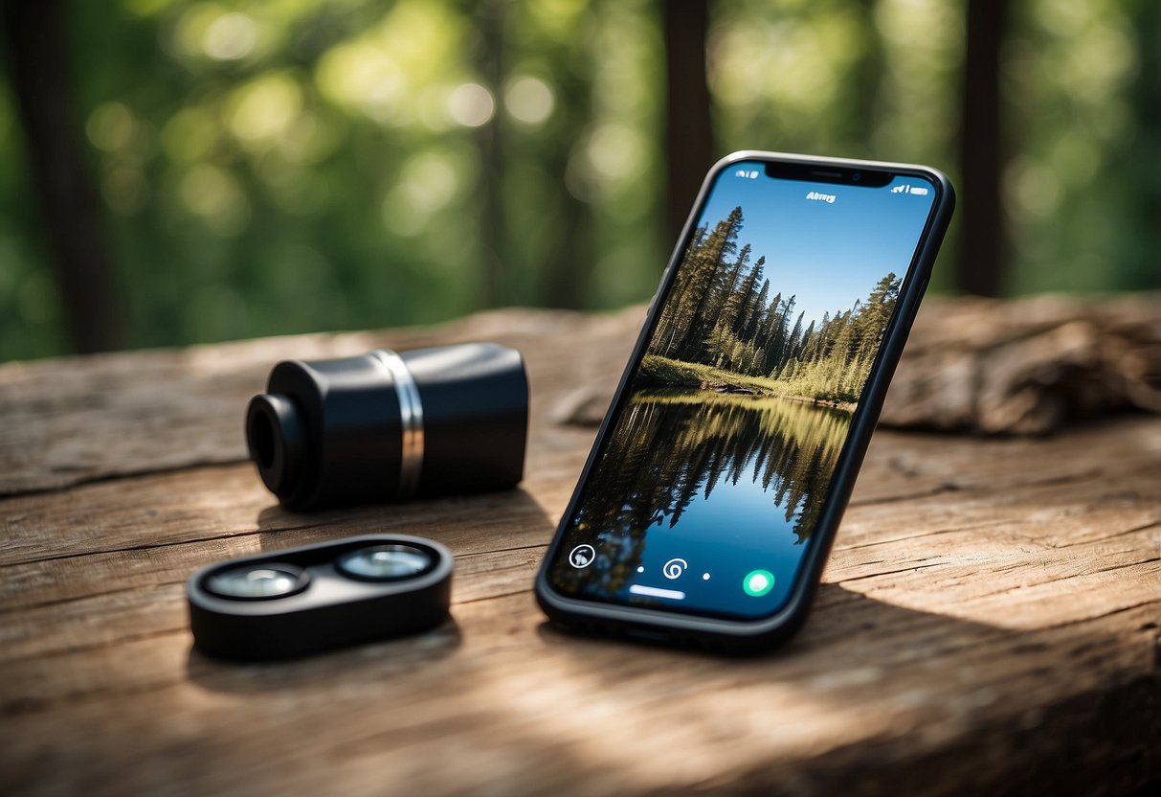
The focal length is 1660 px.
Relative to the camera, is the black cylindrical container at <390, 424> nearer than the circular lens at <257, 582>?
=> No
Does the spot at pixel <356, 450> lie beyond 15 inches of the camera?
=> Yes
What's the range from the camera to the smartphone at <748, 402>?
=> Approximately 18.9 inches
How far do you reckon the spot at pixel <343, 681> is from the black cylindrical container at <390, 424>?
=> Approximately 5.1 inches
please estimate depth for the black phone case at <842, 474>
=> Approximately 17.7 inches
